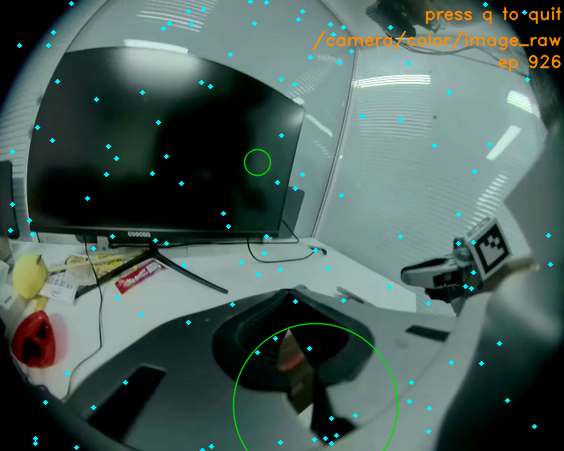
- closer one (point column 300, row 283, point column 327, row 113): point column 300, row 283
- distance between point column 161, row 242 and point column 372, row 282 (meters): 0.720
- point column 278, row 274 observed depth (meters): 0.366
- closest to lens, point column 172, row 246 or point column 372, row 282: point column 172, row 246
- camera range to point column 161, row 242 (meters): 0.296
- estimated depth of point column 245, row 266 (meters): 0.359
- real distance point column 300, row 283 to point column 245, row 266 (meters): 0.163
